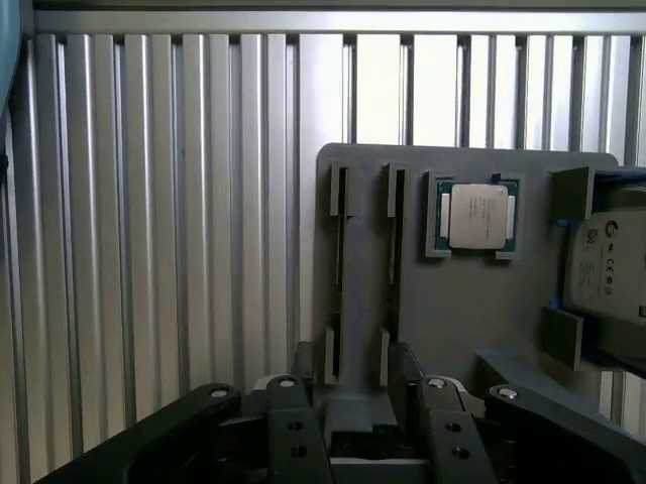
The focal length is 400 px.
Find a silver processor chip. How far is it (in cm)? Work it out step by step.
Pixel: (478, 206)
Opposite edges: (476, 248), (480, 184)
Apparent span = √((480 - 476)² + (248 - 184)²) = 64 px
Physical span ≈ 4.1 cm
Distance from the camera = focal length · physical span / apparent span = 400 · 4.1 / 64 = 25.6 cm
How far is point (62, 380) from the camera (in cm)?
28.7
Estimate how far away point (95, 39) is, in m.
0.277
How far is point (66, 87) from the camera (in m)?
0.279
